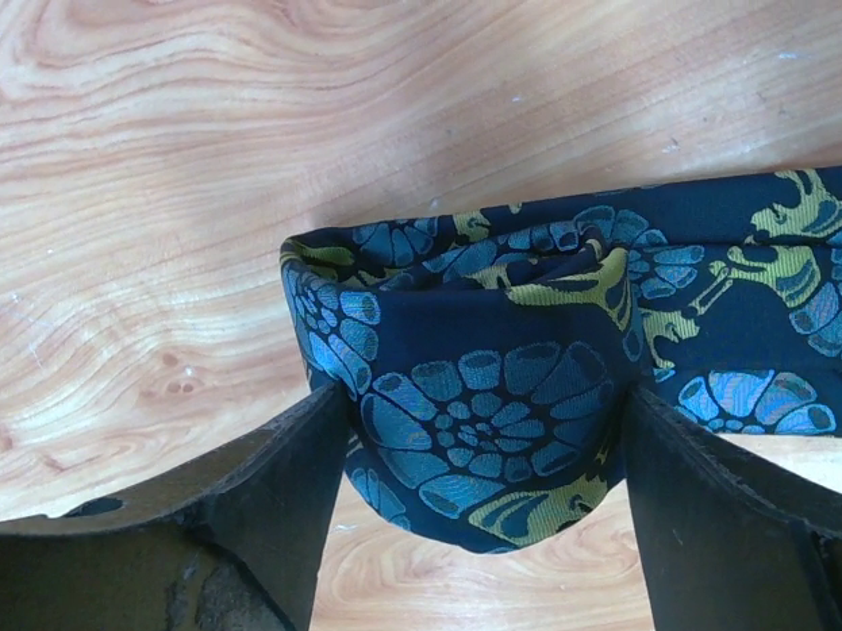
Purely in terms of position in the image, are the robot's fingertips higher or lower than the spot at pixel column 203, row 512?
higher
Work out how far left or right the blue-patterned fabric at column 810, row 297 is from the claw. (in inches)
right 3.3 inches
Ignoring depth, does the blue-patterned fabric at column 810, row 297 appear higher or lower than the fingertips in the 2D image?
higher
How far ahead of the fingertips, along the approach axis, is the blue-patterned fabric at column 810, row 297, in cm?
around 1.9 centimeters
